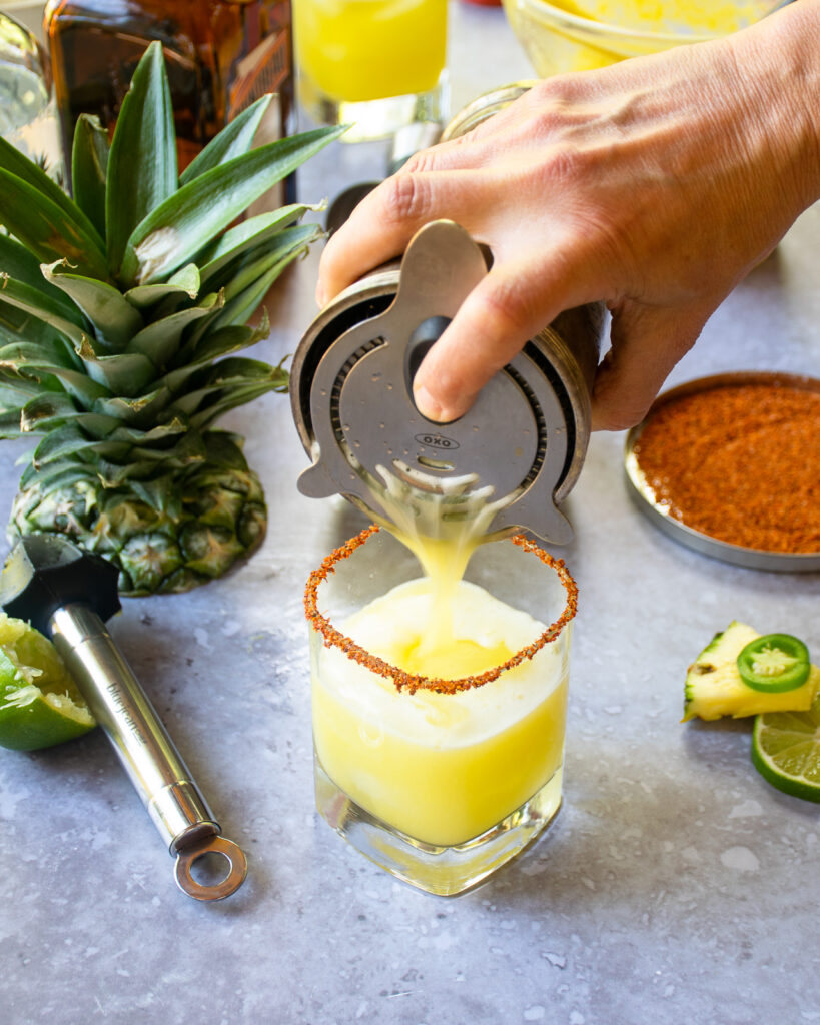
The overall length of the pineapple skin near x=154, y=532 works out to 9.7 cm.
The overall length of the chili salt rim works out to 7.7 cm.
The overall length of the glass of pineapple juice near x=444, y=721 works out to 11.4 cm.
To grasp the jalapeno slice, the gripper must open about 2.4 cm.
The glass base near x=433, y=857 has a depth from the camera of 53.9 cm.
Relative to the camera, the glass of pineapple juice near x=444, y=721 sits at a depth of 51.5 cm.
